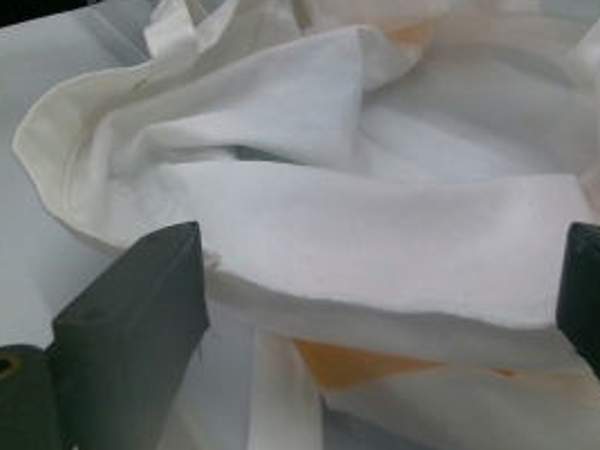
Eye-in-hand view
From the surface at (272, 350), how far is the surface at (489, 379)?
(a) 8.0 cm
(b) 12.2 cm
(a)
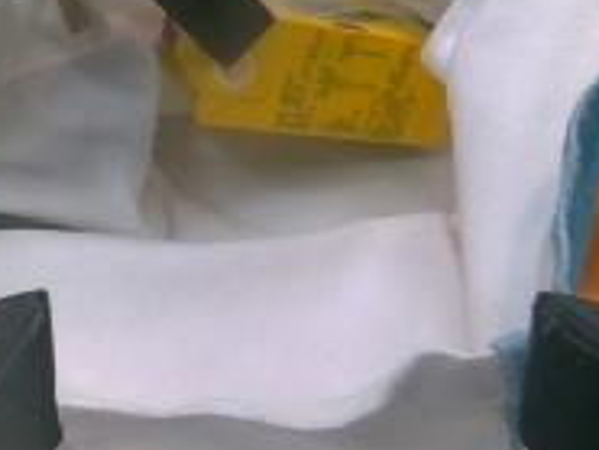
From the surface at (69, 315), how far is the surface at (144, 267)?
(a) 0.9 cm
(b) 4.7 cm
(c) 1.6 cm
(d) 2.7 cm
(d)
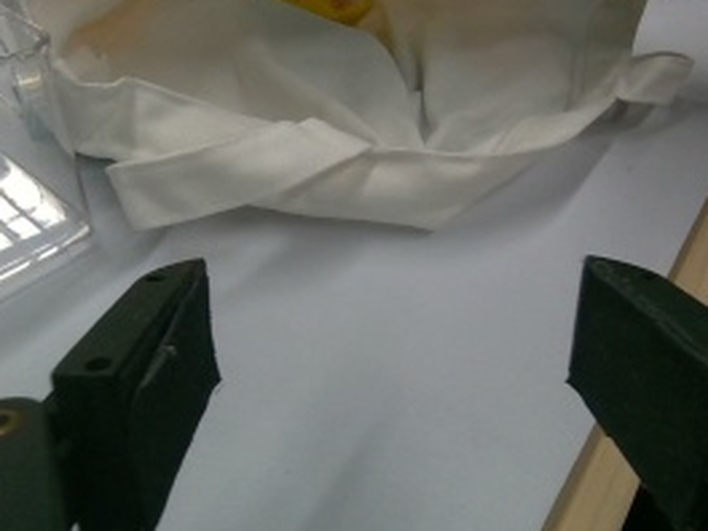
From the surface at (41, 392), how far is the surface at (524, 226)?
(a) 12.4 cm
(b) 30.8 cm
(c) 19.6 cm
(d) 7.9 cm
(c)
